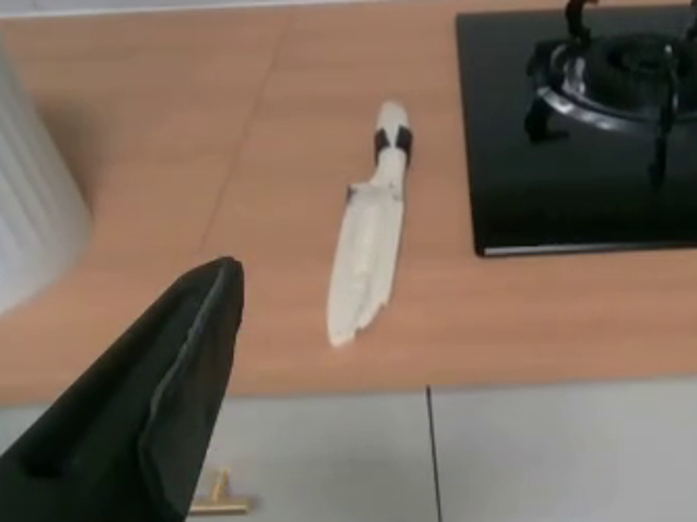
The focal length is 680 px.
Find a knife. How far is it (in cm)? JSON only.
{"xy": [372, 226], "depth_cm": 44.2}
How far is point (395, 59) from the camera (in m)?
0.637
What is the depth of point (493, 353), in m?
0.381
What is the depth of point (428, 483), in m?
0.485
